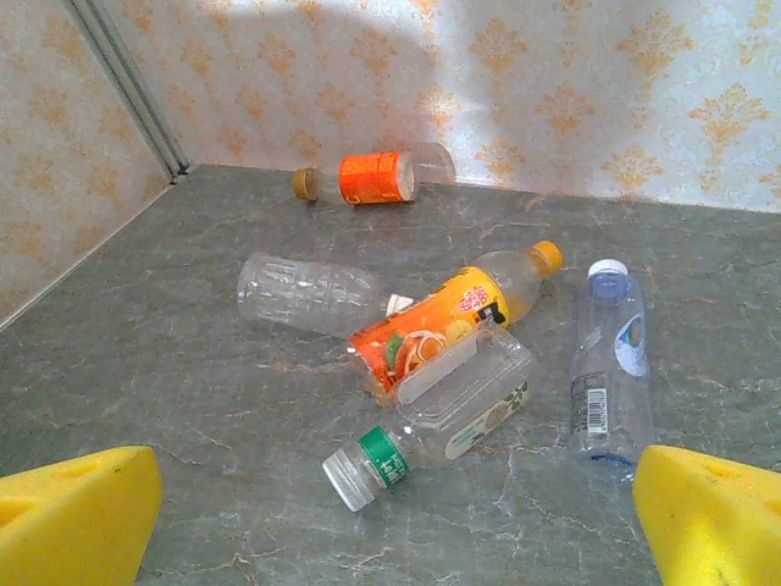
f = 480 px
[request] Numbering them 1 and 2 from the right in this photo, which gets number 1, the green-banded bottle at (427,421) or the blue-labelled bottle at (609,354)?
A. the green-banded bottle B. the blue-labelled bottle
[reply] B
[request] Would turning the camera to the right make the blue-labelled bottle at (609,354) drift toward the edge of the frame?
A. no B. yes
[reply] A
